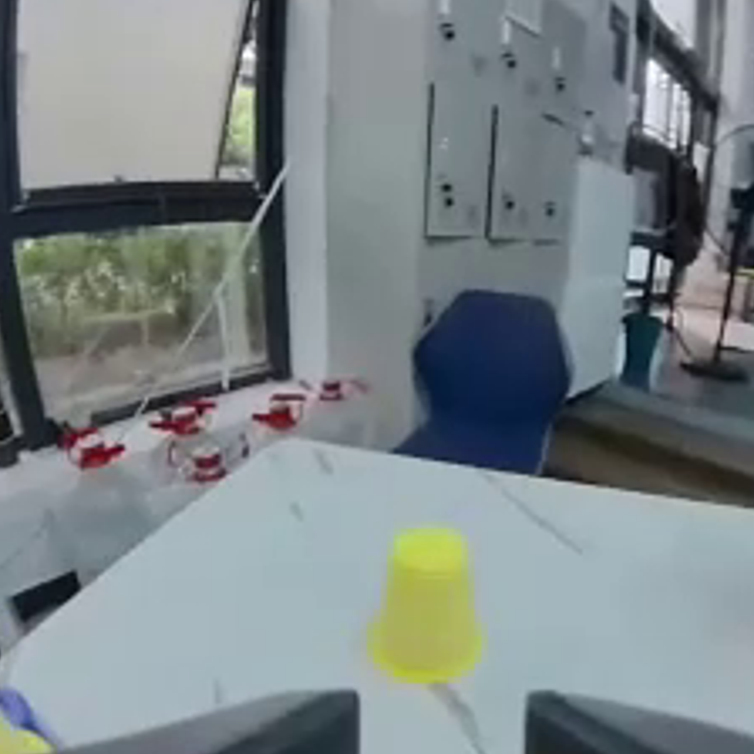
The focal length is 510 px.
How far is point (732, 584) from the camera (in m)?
0.375
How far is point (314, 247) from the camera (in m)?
1.666
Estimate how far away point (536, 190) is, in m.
1.669
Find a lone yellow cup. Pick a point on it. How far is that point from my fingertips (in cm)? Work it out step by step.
Where the fingertips would meet: pixel (406, 680), depth ≈ 10.7 cm
Lone yellow cup: pixel (429, 604), depth ≈ 28.0 cm
Forward = object depth − fingertip depth = 28.0 − 10.7 = 17.3 cm
Right of the fingertips ≈ 0.2 cm
Down from the fingertips ≈ 3.9 cm
Straight-line distance = √(forward² + right² + down²) = √(17.3² + 0.2² + 3.9²) = 17.7 cm
